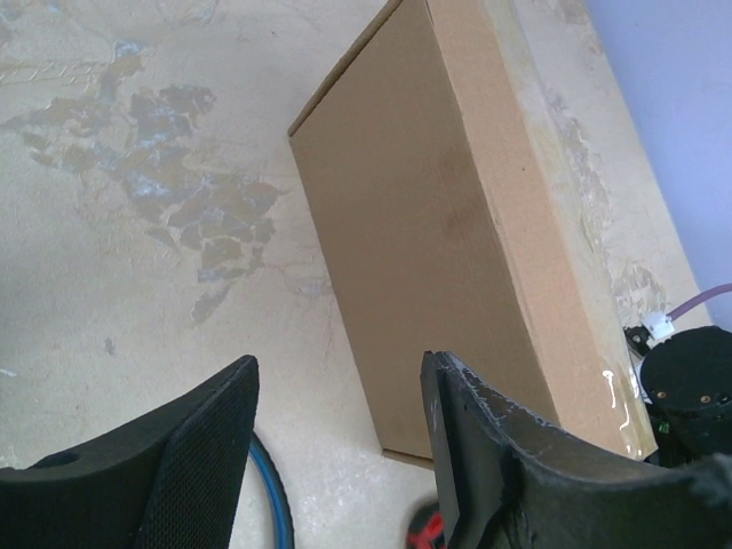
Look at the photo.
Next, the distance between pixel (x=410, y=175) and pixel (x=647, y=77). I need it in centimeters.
It comes to 53.7 cm.
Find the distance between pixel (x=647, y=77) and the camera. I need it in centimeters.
Around 62.9 cm.
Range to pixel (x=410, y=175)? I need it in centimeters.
That's 27.0 cm.
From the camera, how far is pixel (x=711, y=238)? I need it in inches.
I'd estimate 24.9 in.
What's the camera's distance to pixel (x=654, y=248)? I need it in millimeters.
Estimated at 583 mm.
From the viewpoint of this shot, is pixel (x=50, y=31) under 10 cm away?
no
